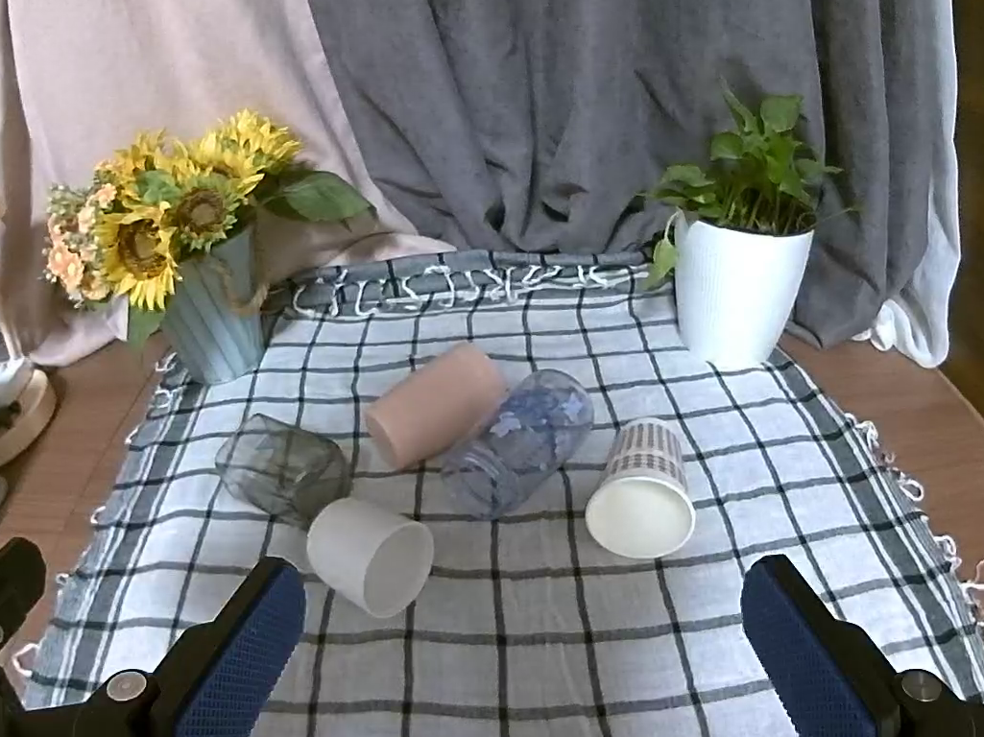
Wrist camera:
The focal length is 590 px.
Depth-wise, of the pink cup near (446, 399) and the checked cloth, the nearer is the checked cloth.
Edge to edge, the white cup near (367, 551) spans 8.3 centimeters.
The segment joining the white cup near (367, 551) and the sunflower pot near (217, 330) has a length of 34.3 centimeters.
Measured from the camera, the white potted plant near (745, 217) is 52.2 centimeters away.
